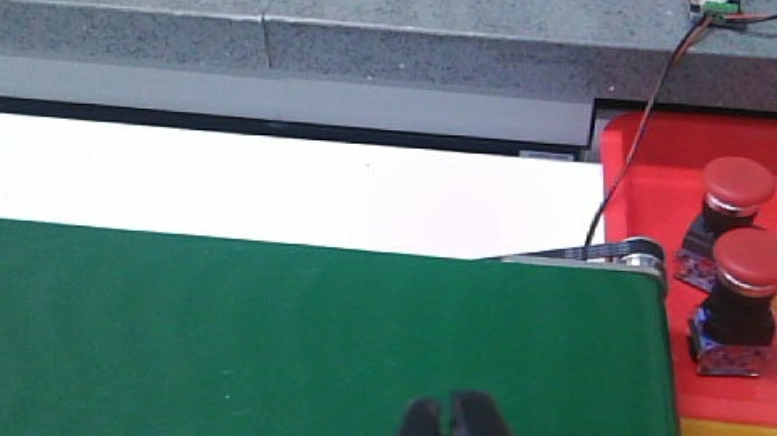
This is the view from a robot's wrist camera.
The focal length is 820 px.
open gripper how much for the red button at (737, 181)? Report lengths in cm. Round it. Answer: Close to 4 cm.
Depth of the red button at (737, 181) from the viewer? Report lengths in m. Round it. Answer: Estimated at 0.44 m.
